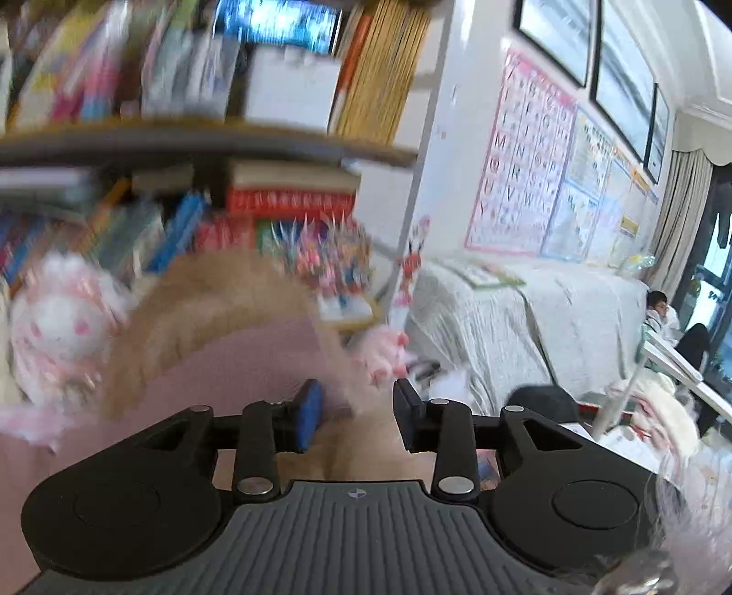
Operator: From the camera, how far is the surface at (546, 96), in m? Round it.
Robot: Roughly 0.87 meters.
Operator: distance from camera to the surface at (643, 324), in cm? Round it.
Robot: It's about 157 centimeters away.
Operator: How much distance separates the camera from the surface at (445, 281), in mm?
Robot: Somewhere near 763 millimeters.
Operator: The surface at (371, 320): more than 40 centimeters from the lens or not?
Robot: yes
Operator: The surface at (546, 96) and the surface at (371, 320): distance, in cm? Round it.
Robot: ~101 centimeters
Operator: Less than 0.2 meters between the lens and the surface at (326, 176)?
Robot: no
